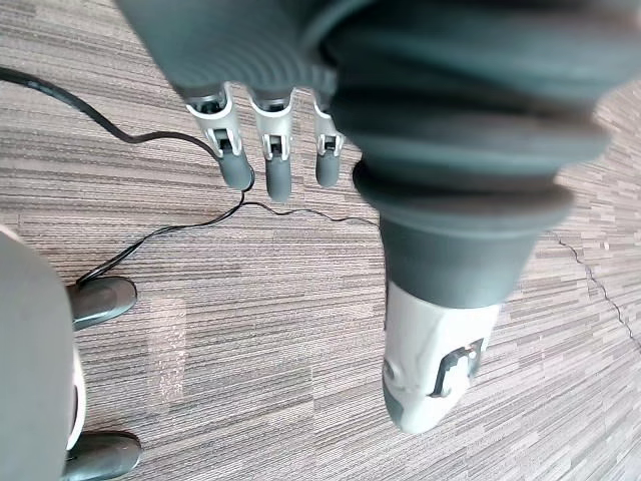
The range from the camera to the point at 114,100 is 513 mm.
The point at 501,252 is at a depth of 62 mm.
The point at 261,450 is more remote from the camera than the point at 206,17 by 522 mm.
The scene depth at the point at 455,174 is 55 mm.
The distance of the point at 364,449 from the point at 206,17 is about 830 mm.
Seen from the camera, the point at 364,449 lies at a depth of 705 mm.
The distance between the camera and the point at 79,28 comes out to 495 mm.
